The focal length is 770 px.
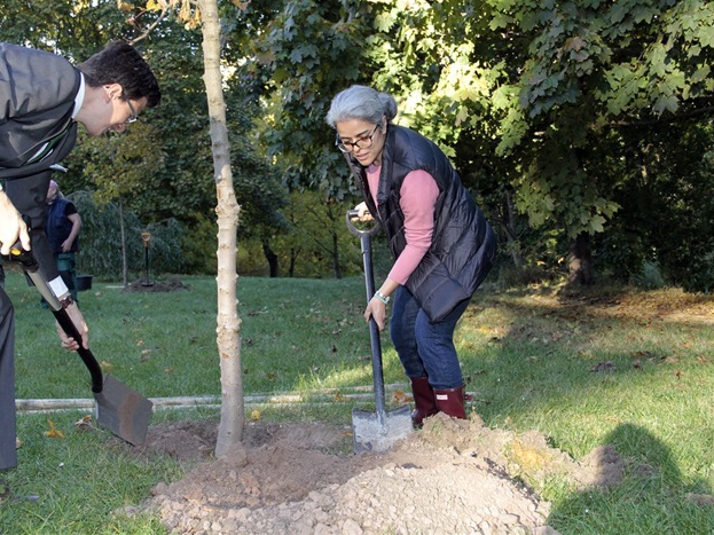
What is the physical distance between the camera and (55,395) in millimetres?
5475

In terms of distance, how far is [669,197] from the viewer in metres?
14.0

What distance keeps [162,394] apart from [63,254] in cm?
490

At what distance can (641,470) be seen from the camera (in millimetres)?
3373

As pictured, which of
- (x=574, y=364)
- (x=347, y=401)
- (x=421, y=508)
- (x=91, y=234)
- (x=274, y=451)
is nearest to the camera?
(x=421, y=508)

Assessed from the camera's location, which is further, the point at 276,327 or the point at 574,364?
the point at 276,327

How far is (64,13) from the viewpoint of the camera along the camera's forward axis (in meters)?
23.9

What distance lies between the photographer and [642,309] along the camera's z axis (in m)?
11.0

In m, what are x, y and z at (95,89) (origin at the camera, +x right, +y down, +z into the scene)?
(-1.02, -0.69, 2.99)

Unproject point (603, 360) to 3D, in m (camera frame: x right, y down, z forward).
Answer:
(2.07, 0.78, 6.51)

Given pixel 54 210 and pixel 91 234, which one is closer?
pixel 54 210

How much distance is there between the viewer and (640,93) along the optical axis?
25.6 ft

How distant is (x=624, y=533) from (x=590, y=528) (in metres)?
0.11

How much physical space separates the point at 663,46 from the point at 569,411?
14.1 feet

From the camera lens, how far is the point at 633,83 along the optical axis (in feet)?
24.8

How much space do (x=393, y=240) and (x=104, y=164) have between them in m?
13.9

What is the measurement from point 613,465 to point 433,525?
3.38ft

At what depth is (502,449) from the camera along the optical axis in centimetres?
347

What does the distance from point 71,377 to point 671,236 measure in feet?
35.9

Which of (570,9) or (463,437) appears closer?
(463,437)

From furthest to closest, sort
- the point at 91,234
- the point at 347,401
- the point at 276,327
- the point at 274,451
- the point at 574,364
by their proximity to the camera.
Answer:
the point at 91,234 > the point at 276,327 > the point at 574,364 > the point at 347,401 > the point at 274,451

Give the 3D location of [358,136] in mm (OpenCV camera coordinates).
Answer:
(5, -625, 3696)

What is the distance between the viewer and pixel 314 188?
12717mm
